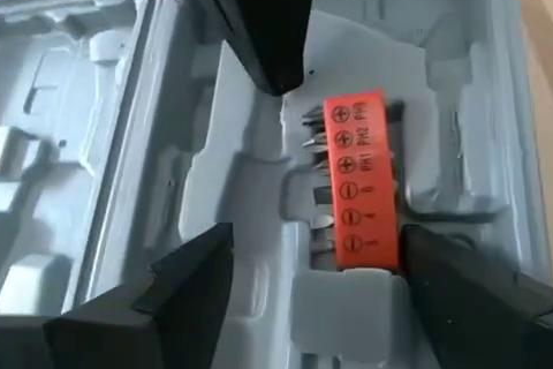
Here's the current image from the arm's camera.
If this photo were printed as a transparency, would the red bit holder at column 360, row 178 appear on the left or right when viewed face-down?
Left.

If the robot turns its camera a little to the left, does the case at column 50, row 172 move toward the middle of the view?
Yes.

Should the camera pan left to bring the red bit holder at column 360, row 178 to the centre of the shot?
No.

